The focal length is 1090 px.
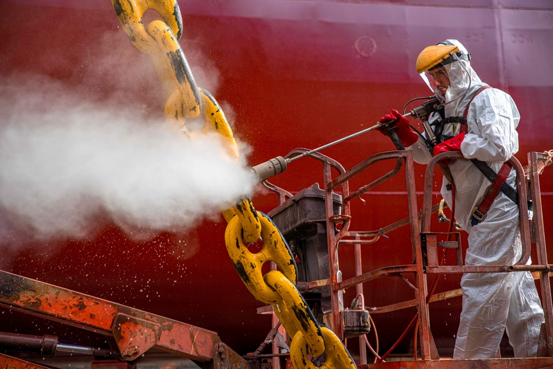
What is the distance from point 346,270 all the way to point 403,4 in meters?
2.57

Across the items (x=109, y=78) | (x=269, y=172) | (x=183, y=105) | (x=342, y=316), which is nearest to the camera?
(x=183, y=105)

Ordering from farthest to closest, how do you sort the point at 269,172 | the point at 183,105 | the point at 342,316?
the point at 342,316 → the point at 269,172 → the point at 183,105

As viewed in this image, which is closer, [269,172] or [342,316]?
[269,172]

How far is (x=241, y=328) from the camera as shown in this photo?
975 cm

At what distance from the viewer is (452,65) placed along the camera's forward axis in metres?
6.59

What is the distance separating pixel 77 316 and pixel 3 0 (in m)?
4.74

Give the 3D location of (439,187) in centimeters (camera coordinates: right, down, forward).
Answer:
(145, 3, 970)

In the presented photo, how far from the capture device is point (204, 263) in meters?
9.05

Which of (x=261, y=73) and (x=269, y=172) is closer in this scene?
(x=269, y=172)

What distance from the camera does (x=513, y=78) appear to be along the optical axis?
1023 centimetres

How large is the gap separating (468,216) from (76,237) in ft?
11.5

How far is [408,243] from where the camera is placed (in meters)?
9.66

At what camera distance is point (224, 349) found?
5.23m

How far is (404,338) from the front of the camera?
10758mm

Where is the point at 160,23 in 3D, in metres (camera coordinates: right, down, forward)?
(-0.32, -0.44, 2.96)

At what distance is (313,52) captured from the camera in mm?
9602

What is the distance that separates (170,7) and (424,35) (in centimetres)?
714

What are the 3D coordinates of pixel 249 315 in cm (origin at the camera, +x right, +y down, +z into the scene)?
(-24, 115, 959)

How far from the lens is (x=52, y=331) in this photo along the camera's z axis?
356 inches

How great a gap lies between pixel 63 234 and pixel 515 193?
3.89 metres

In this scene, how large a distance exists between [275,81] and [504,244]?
12.5 feet

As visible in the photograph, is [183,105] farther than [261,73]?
No
